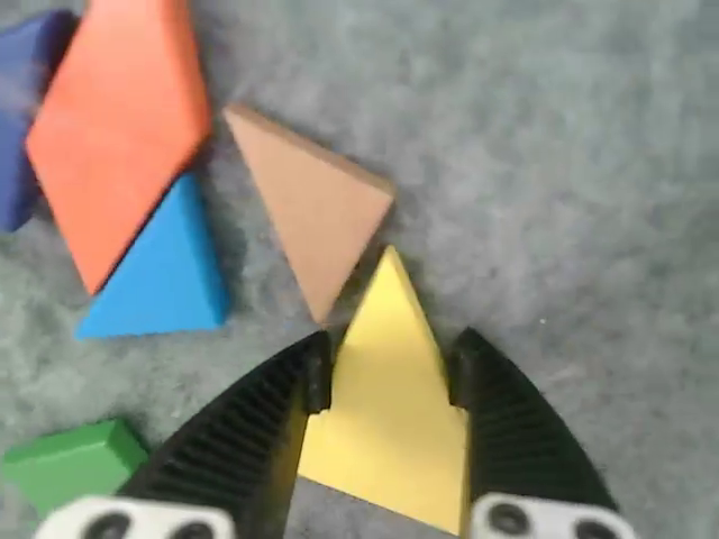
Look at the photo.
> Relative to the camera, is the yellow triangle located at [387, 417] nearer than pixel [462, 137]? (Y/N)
N
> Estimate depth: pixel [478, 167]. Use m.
About 0.097 m from the camera.
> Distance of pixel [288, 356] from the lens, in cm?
10.8 cm from the camera.
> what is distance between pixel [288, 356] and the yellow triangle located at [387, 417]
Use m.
0.030 m or so.
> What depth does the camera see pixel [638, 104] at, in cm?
It's roughly 9.0 cm from the lens.
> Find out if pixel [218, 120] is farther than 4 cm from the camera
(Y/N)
Y
